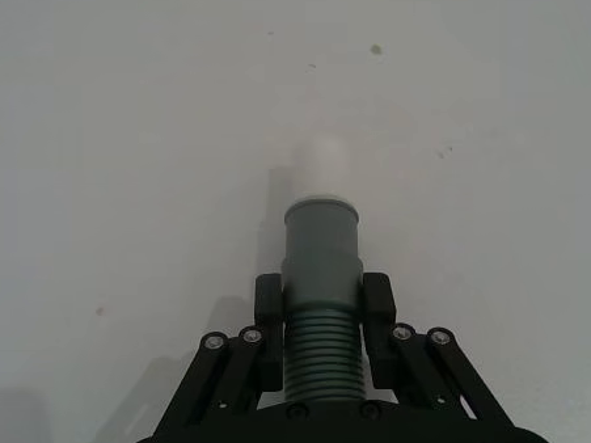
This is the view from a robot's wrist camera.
I'd like the distance from the camera to the narrow cuff at (x=320, y=245).
Answer:
The distance from the camera to the narrow cuff at (x=320, y=245) is 0.168 m.
Depth ordering question: pixel (x=316, y=236) in front of pixel (x=587, y=195) relative to the camera?
Answer:
yep
Estimate how far from the lens pixel (x=133, y=75) is.
Answer:
In this image, the depth of pixel (x=133, y=75) is roughly 0.251 m.
